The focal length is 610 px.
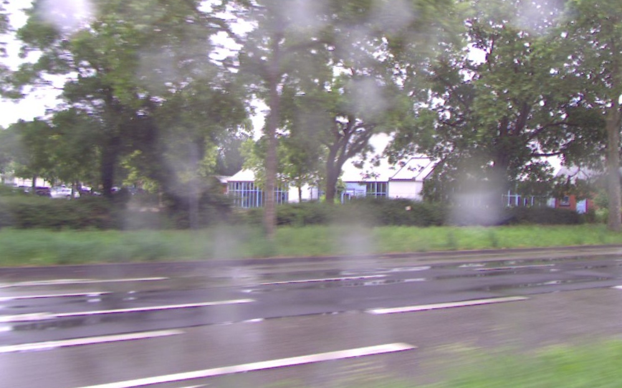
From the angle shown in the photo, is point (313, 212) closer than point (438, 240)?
No

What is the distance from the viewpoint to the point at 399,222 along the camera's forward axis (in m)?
26.8

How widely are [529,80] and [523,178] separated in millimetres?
17932

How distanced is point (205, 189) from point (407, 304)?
60.5ft

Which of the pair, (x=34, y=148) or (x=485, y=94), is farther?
(x=485, y=94)

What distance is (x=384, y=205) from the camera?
32.4m

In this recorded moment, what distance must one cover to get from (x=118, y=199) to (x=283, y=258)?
14221 millimetres

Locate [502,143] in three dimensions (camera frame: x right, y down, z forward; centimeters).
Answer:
(1155, -292, 3802)

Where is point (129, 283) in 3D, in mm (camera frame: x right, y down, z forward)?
(-4273, 2014, 14179)

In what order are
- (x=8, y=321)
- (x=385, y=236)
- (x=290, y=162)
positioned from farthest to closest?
(x=290, y=162) > (x=385, y=236) > (x=8, y=321)

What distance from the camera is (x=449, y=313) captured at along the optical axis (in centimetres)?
849

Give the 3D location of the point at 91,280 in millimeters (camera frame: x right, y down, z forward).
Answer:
(-5077, 1933, 13891)

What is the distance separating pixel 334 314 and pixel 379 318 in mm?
751

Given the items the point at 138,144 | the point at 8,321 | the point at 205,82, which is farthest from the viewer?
the point at 138,144

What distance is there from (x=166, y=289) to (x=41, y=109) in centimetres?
2000

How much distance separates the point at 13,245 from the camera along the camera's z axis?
13015 mm

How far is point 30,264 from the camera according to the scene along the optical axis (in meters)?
13.0

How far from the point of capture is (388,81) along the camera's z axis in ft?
69.3

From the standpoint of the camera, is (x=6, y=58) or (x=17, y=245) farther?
(x=6, y=58)

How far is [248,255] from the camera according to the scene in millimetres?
16014

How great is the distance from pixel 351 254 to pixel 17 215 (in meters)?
12.7

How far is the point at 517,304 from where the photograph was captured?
9.33 meters

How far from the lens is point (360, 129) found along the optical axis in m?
37.4
